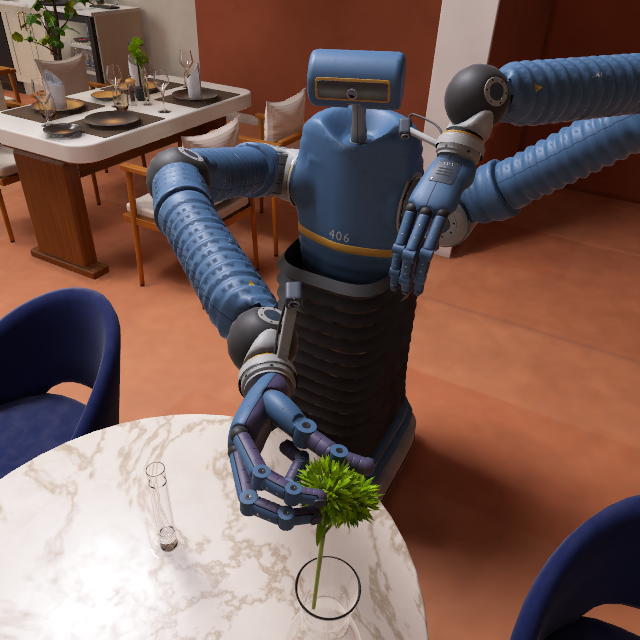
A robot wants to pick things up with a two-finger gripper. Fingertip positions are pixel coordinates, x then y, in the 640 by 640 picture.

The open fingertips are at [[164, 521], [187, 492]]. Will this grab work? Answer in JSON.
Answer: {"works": false, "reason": "misses"}

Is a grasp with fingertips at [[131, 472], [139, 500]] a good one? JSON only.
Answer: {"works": false, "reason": "slips"}

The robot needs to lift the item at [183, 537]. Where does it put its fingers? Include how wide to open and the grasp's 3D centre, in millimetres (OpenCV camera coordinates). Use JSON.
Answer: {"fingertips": [[141, 488], [174, 479]], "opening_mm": 49, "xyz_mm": [-243, 247, 845]}

